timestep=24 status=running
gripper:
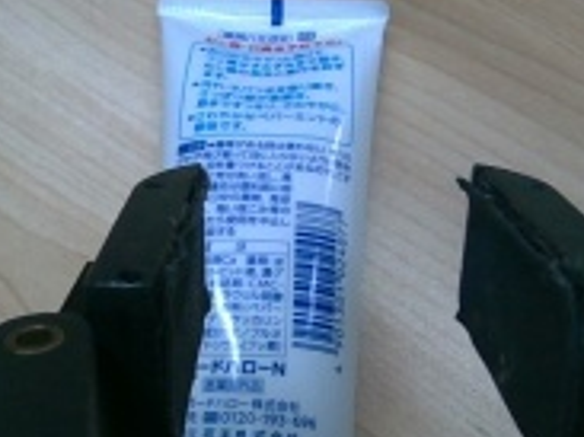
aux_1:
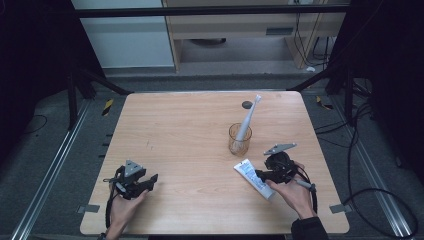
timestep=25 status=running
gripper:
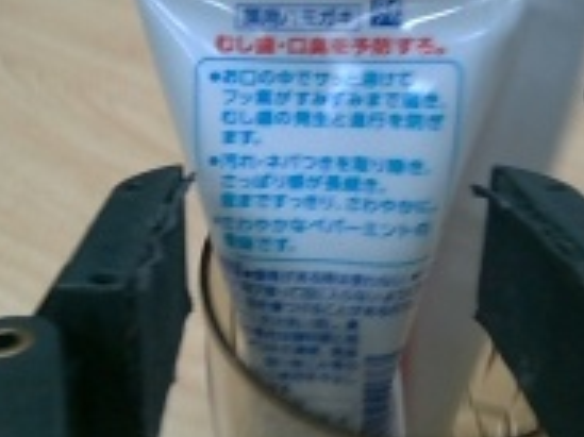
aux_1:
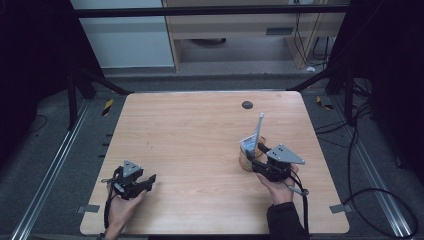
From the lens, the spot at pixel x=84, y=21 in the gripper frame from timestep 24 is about 19 centimeters away.
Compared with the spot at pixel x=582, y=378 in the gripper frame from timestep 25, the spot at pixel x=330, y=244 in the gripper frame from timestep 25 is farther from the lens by 3 centimeters.
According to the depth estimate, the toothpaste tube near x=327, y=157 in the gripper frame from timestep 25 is 10 centimeters from the camera.
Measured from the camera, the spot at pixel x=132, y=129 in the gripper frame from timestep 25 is 34 centimeters away.
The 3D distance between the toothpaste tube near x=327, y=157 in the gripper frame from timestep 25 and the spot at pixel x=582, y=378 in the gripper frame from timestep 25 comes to 4 centimeters.
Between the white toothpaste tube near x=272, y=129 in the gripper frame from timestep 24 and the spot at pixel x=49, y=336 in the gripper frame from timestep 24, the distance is 10 centimeters.
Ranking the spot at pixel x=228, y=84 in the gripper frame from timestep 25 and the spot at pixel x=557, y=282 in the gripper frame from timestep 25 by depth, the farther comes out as the spot at pixel x=228, y=84 in the gripper frame from timestep 25.
